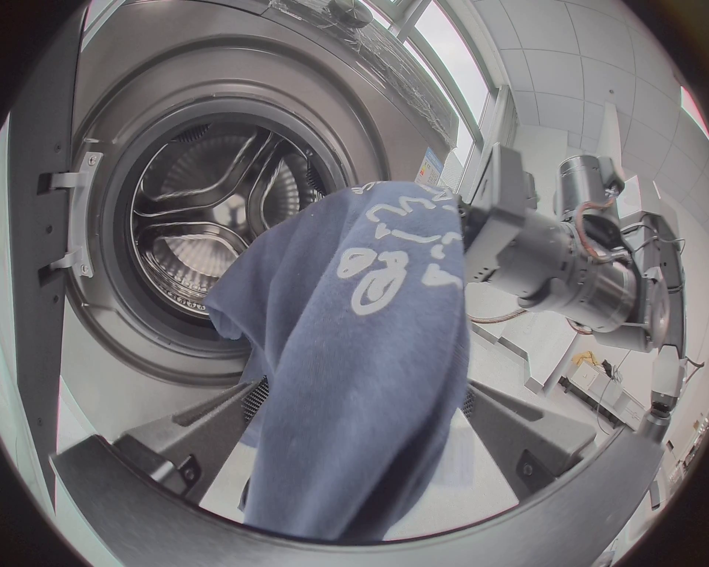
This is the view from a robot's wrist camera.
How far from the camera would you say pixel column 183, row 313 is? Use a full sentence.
Pixel column 183, row 313 appears at a camera distance of 23.1 cm.
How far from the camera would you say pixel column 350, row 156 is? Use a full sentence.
Pixel column 350, row 156 appears at a camera distance of 22.7 cm.
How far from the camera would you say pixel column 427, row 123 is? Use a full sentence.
Pixel column 427, row 123 appears at a camera distance of 25.0 cm.
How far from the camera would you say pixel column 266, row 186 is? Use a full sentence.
Pixel column 266, row 186 appears at a camera distance of 42.0 cm.
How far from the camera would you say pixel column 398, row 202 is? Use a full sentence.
Pixel column 398, row 202 appears at a camera distance of 8.7 cm.
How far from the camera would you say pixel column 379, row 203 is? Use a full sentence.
Pixel column 379, row 203 appears at a camera distance of 8.8 cm.
